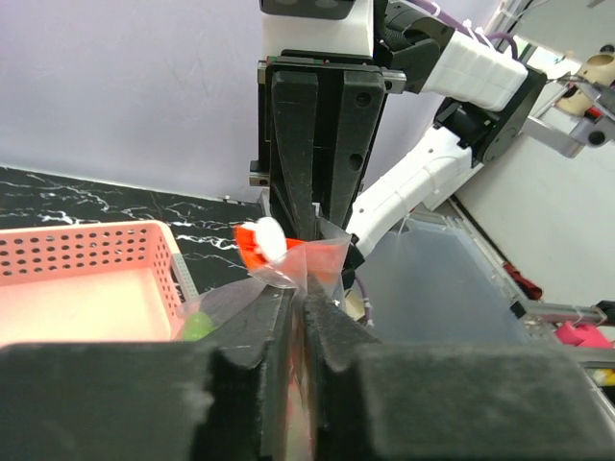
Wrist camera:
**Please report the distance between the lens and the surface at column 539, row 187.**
239.6cm, roughly.

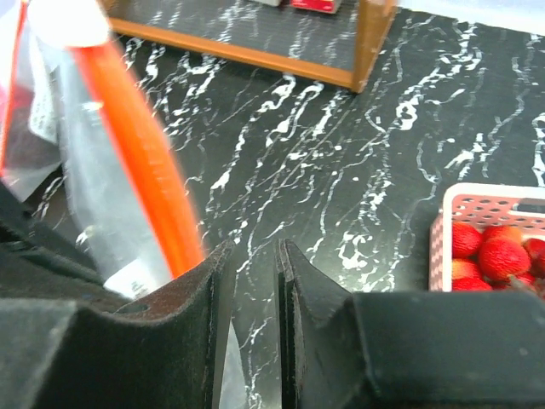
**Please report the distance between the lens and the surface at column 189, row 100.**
49.2cm, roughly.

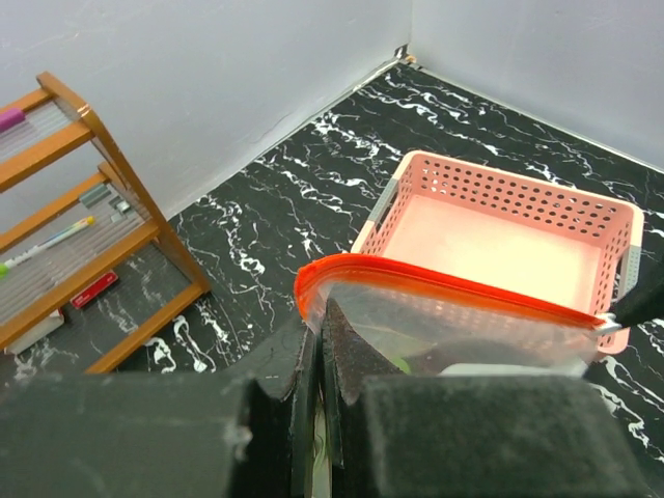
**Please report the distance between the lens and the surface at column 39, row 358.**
54.5cm, roughly.

